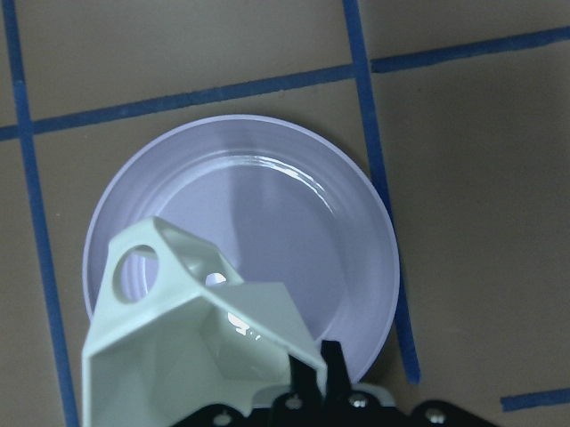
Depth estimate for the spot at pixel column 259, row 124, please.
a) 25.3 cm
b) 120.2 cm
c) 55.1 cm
a

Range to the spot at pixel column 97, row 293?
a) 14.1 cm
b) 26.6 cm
b

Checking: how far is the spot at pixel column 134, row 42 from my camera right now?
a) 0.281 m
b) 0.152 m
a

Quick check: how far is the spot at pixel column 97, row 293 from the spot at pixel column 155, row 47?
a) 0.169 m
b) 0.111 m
a

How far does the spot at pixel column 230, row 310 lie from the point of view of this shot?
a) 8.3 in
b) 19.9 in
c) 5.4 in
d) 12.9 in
c

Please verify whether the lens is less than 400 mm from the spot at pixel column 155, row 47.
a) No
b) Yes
b

